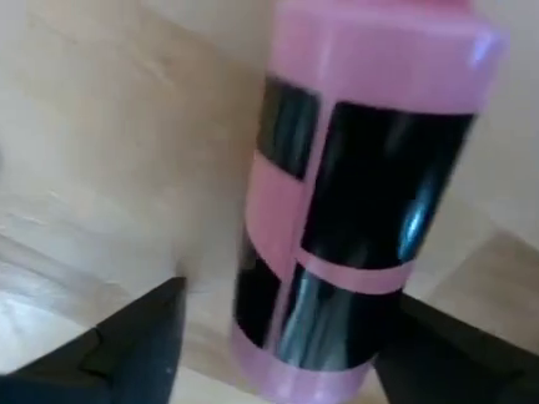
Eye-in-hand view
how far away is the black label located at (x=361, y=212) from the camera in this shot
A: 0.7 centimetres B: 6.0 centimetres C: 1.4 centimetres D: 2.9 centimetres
B
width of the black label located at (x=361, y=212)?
1.9 centimetres.
